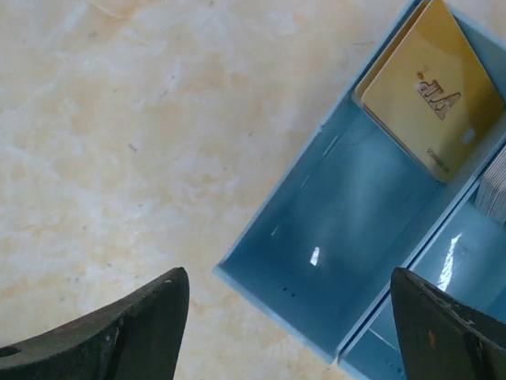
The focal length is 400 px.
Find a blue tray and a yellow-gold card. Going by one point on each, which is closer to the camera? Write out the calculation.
Blue tray: pixel (355, 210), depth ≈ 25.8 cm
Yellow-gold card: pixel (425, 92), depth ≈ 18.8 cm
Depths: 18.8 < 25.8
Answer: yellow-gold card
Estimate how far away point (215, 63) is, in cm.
26.6
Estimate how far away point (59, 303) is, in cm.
29.1
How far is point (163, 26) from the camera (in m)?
0.267
